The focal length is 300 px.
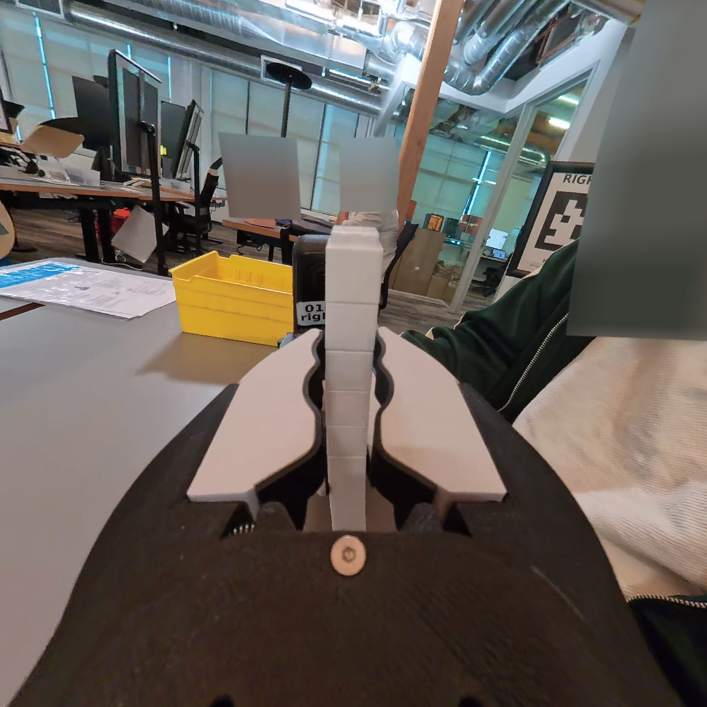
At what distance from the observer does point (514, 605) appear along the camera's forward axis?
4.4cm

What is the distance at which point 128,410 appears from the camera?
0.313m

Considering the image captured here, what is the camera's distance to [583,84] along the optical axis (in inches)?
109.59

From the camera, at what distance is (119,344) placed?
0.420 meters

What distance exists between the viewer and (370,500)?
280mm

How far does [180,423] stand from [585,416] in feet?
1.346

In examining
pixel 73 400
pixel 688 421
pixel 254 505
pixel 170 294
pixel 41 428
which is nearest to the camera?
pixel 254 505

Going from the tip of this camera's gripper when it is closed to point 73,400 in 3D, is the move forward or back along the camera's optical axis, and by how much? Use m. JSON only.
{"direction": "forward", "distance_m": 0.165}

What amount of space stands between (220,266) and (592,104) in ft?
10.688

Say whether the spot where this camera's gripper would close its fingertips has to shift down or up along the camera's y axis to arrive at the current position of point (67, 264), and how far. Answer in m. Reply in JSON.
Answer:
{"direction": "up", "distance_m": 0.185}

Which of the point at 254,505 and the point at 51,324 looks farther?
the point at 51,324

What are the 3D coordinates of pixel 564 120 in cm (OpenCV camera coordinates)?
(243.0, -268.1, 342.0)

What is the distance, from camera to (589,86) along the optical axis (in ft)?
7.877

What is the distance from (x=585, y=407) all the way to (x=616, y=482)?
6.8cm

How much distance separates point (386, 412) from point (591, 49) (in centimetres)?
394.7

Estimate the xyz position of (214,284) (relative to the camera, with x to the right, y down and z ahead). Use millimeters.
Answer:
(-210, -104, 448)

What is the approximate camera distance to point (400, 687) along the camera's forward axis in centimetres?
3.8

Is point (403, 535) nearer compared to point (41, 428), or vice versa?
point (403, 535)

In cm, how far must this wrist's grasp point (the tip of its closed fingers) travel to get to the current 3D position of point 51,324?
51.6

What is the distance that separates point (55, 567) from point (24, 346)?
1.062ft

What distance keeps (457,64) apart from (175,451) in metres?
4.543

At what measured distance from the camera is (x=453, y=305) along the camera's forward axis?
13.851 feet

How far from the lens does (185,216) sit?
3.319 m

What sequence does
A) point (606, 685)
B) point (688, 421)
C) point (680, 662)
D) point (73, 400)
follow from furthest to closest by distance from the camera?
point (73, 400)
point (688, 421)
point (680, 662)
point (606, 685)

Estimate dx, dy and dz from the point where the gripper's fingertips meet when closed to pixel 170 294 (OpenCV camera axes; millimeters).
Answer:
(-380, -113, 475)

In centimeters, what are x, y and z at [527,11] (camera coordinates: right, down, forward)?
(134.7, -265.0, 229.6)
